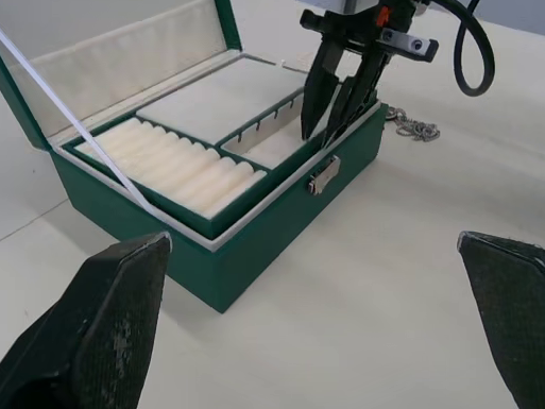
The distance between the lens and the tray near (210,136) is 32.8 cm.
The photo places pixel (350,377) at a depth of 25.0 cm.
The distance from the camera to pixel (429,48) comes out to 24.6 cm.
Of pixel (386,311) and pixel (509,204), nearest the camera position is pixel (386,311).
